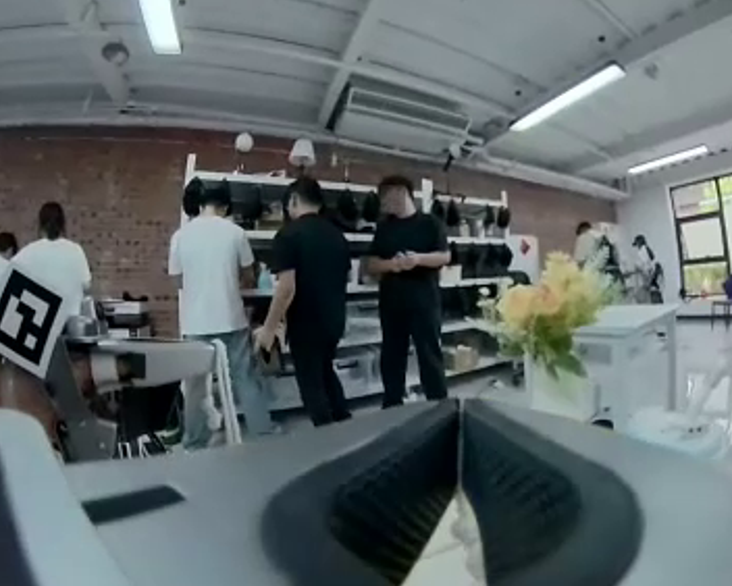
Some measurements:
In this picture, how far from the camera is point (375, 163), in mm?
3384 mm.
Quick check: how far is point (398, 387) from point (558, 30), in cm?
307.4 cm.
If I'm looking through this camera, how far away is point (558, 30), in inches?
62.8 in.
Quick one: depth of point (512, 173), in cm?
386.0 cm.
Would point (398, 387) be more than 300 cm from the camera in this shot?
No.
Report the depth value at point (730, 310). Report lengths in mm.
2832 mm.
